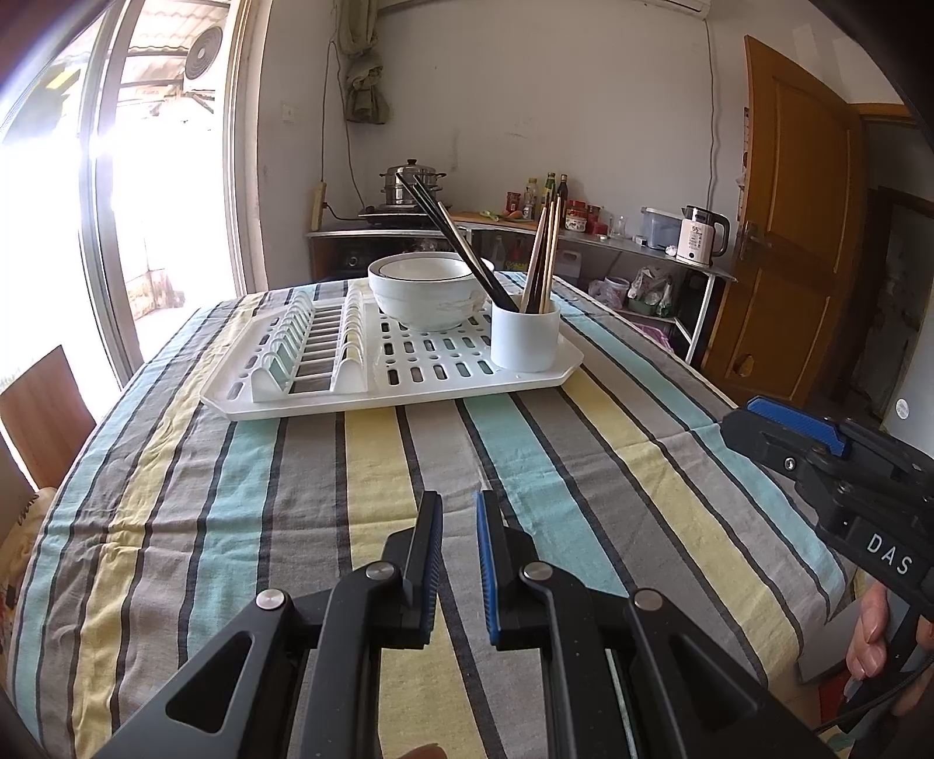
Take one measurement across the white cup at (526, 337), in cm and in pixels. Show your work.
Real span ≈ 6.5 cm
Endpoints: (491, 337), (557, 337)
Span in the image = 557 - 491 = 66 px
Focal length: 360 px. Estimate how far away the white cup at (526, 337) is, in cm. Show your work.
Distance from the camera = focal length · real span / span in the image = 360 · 6.5 / 66 = 35.5 cm
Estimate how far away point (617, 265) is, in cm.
157.5
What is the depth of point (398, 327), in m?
0.439
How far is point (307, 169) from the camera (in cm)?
121.2
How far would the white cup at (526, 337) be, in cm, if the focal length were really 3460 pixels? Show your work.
Distance from the camera = focal length · real span / span in the image = 3460 · 6.5 / 66 = 340.8 cm
